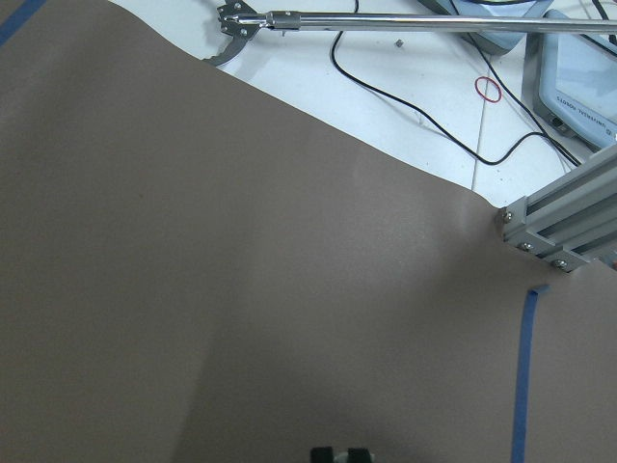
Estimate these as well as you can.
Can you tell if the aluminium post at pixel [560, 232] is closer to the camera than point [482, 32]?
Yep.
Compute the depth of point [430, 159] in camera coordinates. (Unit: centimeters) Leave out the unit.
51.2
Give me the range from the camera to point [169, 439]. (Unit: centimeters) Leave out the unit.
22.0
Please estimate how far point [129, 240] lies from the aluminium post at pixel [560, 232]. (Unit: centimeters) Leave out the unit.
28.9
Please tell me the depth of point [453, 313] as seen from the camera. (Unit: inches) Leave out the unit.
12.1
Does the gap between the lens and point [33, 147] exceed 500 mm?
Nope.
